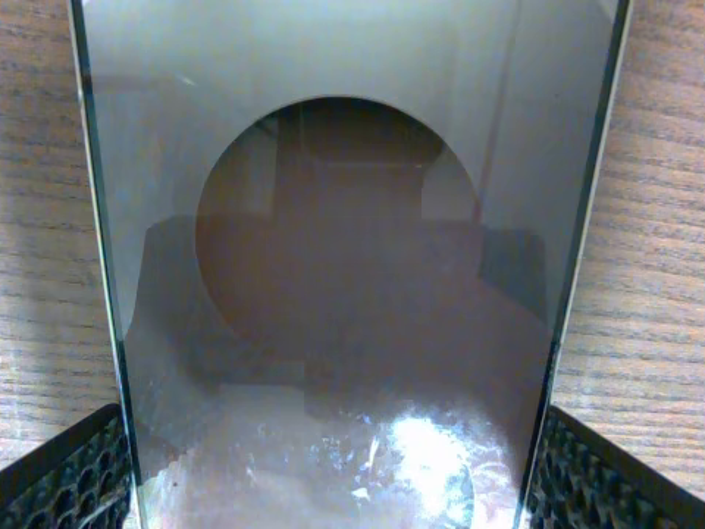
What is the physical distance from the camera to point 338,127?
79mm

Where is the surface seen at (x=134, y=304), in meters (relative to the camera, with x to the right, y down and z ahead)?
(-0.040, 0.007, 0.086)

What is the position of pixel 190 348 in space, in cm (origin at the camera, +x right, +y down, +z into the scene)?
(-3.1, 1.6, 8.9)

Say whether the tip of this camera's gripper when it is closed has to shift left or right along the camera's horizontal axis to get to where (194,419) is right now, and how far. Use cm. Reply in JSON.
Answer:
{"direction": "left", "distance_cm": 2.6}

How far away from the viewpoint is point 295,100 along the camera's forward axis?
0.253 ft

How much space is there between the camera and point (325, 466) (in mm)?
98

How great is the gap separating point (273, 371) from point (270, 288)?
1.7 cm

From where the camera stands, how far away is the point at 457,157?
0.08 metres

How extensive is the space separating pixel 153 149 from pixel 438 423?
74 mm

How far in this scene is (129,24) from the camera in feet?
0.24

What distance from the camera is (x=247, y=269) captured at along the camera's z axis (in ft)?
0.28

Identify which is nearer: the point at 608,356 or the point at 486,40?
the point at 486,40

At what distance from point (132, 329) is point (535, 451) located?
0.273 ft

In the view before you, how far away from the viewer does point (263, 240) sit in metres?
0.08

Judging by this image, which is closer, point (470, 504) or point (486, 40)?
point (486, 40)

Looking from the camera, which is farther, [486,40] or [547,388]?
[547,388]

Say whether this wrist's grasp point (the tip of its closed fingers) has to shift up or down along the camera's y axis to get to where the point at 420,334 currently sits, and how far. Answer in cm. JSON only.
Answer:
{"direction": "up", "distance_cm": 2.1}

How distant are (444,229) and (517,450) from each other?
0.05 m

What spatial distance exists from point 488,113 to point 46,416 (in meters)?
0.10

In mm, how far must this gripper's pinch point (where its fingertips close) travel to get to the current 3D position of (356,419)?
7

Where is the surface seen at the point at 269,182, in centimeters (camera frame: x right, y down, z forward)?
(-1.4, -1.4, 8.1)

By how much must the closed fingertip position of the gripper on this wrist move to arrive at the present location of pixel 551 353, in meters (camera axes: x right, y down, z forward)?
(0.045, -0.016, 0.002)

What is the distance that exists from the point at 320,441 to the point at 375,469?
1.3 cm

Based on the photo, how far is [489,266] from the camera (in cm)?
8.9

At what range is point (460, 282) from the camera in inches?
3.50
